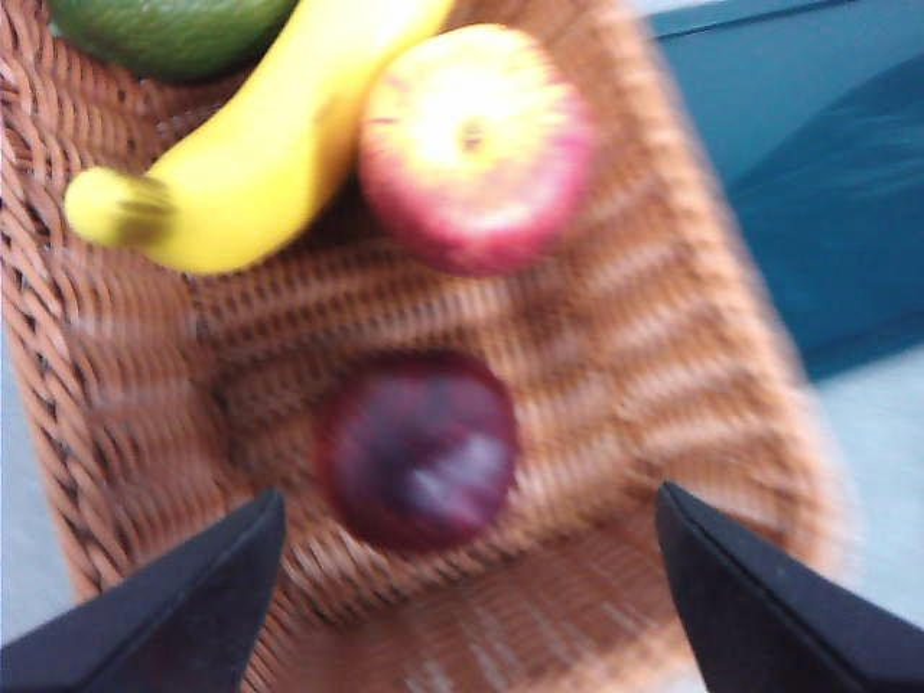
Input: Based on the photo, which is farther from the gripper's fingertips: the green fruit near (175,29) or the plum near (420,452)?
Output: The green fruit
Input: Answer right or left: which side of the basket near (650,363) is the gripper on in the image?
Output: Left
Input: What horizontal direction, left or right, takes the basket near (650,363) to the banana near (262,160) in this picture?
Output: Left
Input: Toward which side of the frame must the red apple near (475,145) be moved to get to the banana near (262,160)? Say left or right.
Output: Left
Input: In the image, does the red apple near (475,145) appear up or down from the plum near (420,452)?
Output: Up
Input: Down or up in the picture: which way must the basket near (650,363) go to end up at the red apple near (475,145)?
Output: Up
